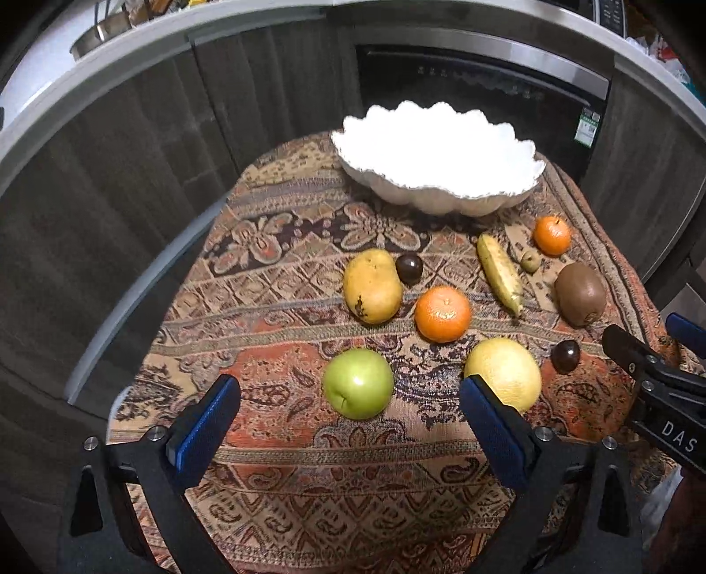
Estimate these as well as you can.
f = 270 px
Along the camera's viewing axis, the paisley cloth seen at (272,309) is 24.9 centimeters out.
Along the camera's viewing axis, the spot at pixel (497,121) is 44.3 centimeters out.
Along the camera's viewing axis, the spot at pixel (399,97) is 53.3 centimeters out.
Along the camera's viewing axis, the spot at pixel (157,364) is 22.1 centimeters out.
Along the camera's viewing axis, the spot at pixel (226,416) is 9.4 centimeters out.
